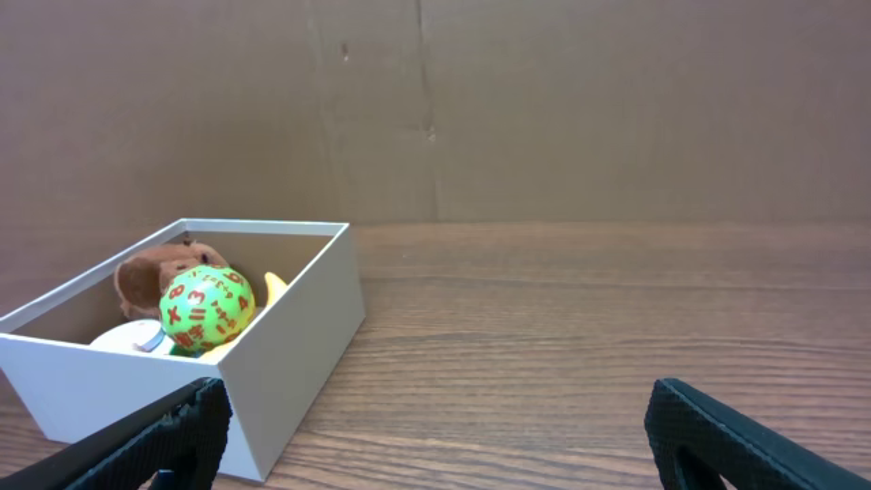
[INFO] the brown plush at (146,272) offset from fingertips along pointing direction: 0.237 meters
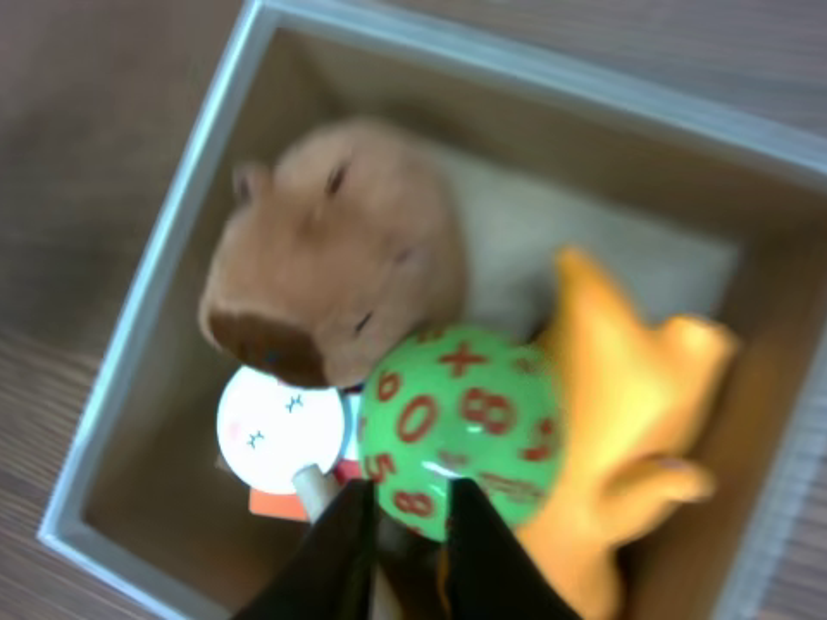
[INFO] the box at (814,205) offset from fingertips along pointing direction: 0.084 meters
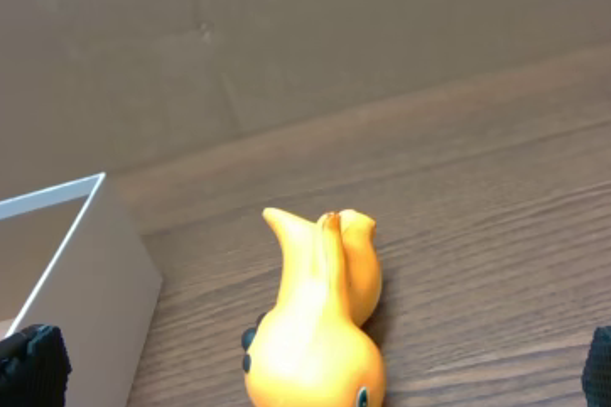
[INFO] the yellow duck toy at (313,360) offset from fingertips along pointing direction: 0.118 meters
